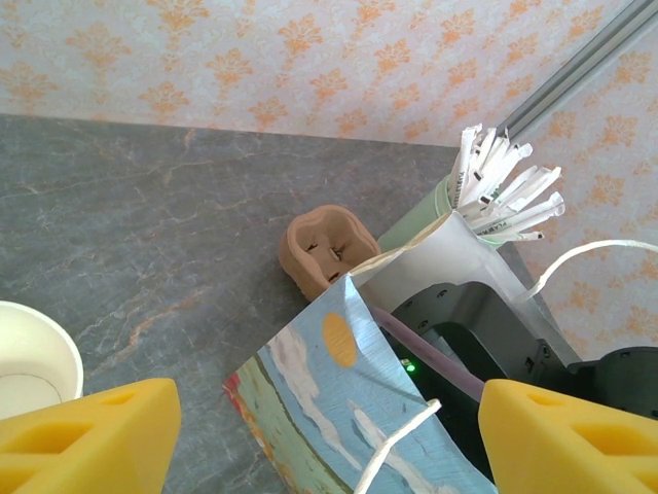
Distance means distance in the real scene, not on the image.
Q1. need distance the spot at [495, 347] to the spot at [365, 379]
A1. 6.7 centimeters

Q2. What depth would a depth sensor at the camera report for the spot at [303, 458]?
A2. 31.8 centimeters

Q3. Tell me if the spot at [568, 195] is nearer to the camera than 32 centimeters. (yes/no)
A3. no

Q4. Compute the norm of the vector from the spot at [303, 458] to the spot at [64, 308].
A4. 26.3 centimeters

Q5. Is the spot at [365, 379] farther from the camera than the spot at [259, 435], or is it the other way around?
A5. the spot at [259, 435]

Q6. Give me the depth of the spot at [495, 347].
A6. 19.3 centimeters

